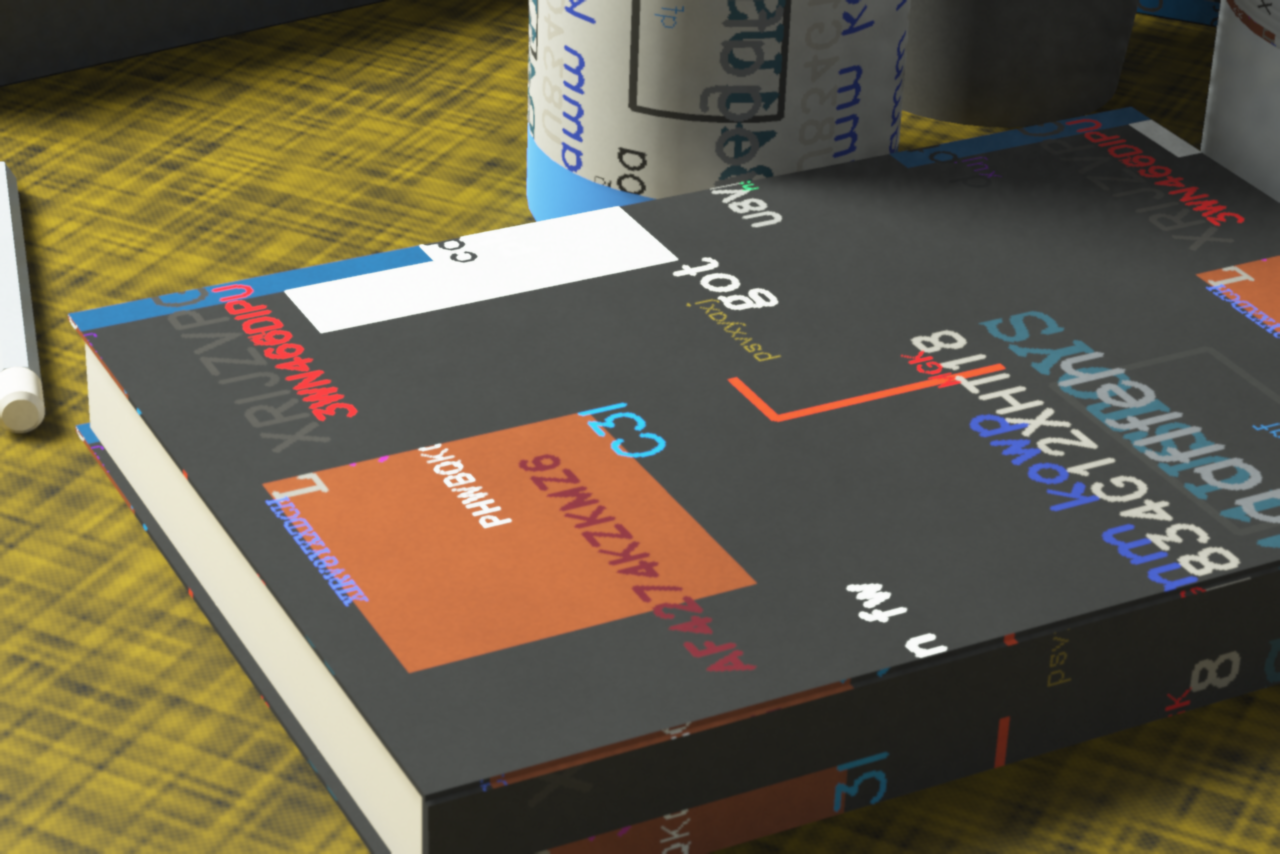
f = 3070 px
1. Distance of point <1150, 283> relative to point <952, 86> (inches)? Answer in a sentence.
My estimate is 4.3 inches.
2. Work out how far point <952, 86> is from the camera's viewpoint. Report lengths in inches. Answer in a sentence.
I'd estimate 23.4 inches.
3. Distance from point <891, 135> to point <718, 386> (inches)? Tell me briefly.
Estimated: 4.0 inches.
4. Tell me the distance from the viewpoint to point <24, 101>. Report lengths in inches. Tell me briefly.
23.3 inches, roughly.
